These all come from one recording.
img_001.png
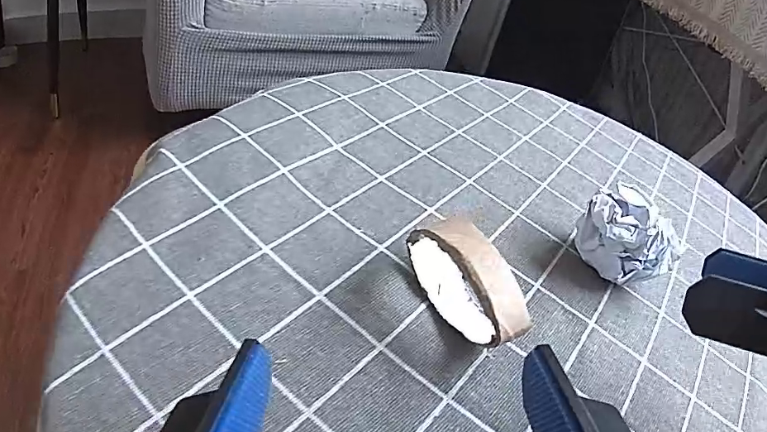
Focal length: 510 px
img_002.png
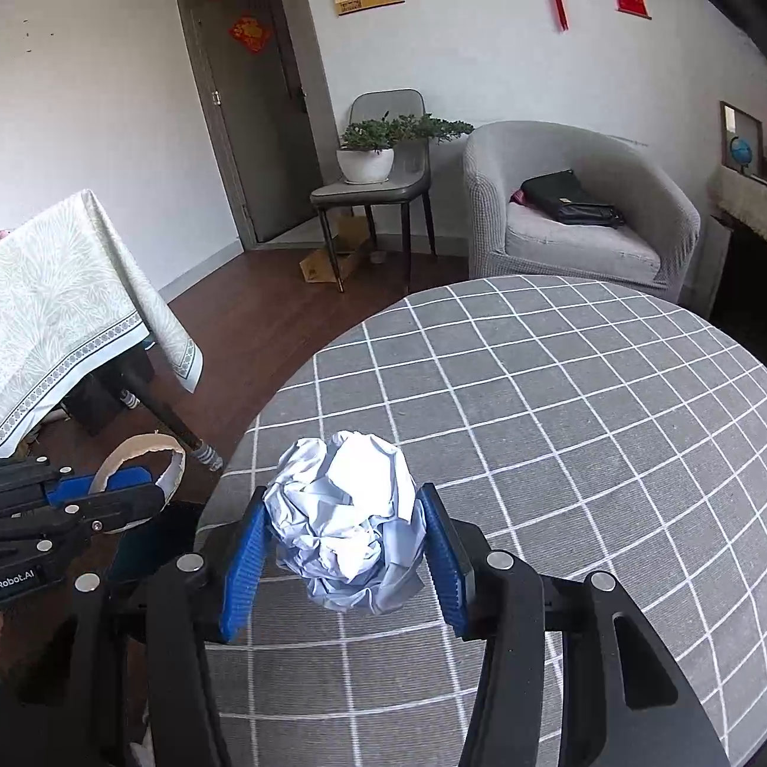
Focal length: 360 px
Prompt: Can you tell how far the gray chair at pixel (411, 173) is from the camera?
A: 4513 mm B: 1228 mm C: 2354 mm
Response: B

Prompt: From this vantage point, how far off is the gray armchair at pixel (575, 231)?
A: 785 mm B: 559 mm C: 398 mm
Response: A

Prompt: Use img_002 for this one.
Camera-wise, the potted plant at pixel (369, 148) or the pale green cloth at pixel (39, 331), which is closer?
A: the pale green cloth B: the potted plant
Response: A

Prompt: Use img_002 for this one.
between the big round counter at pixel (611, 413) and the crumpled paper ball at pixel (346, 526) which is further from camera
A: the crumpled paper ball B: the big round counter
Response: B

